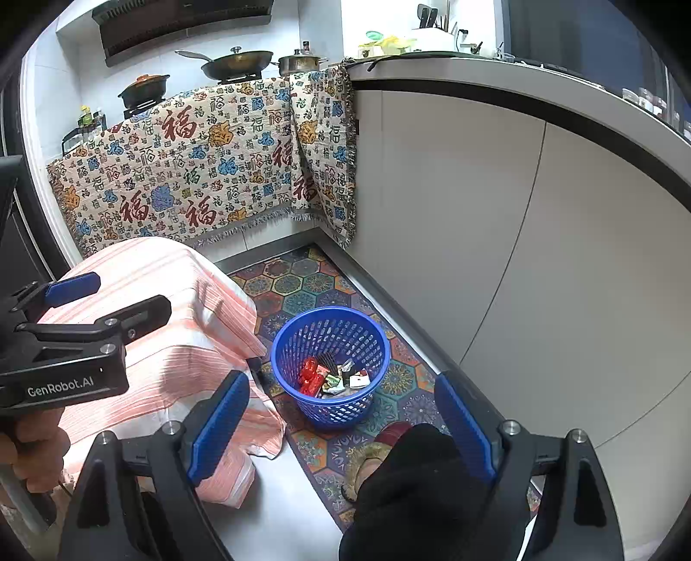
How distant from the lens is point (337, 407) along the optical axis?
0.52 meters

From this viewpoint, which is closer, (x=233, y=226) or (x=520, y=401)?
(x=520, y=401)

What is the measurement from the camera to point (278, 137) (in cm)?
86.5

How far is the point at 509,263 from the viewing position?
1.435 ft

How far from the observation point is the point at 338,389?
0.69 meters

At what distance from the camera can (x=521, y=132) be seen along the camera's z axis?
0.954ft

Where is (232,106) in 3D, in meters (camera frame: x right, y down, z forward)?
(-0.377, -0.675, 0.694)

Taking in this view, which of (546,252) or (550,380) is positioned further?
(550,380)

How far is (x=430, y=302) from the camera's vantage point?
714 mm

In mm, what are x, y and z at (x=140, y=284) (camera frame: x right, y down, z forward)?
(-403, -31, 425)

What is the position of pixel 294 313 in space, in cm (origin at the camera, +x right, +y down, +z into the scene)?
(-17.3, 5.3, 99.6)

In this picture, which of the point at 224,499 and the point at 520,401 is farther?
the point at 520,401

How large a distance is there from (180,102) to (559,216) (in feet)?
3.50

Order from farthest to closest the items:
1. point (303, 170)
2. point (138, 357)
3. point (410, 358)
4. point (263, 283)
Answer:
point (263, 283) → point (303, 170) → point (410, 358) → point (138, 357)

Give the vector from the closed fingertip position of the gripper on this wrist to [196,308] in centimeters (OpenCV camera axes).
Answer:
(-24.7, -2.1, 28.0)

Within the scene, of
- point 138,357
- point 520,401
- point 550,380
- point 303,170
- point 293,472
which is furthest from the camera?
point 303,170

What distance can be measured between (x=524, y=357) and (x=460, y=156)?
0.44 metres

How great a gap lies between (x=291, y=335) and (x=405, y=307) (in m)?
0.39

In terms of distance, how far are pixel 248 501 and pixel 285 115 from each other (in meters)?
1.26

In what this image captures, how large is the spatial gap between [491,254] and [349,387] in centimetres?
48.4

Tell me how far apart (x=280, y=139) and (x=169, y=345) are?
87.6 cm

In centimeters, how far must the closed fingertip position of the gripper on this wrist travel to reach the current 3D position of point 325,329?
57.1

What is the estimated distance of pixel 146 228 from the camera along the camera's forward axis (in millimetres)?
793

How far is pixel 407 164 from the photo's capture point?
0.58 metres

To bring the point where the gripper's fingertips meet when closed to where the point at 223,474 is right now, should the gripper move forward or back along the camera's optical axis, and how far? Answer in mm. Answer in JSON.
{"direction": "forward", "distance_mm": 237}

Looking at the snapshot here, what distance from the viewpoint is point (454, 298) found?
62.2cm

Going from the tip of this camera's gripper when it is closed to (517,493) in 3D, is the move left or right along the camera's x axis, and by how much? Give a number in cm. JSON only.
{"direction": "right", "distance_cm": 4.5}
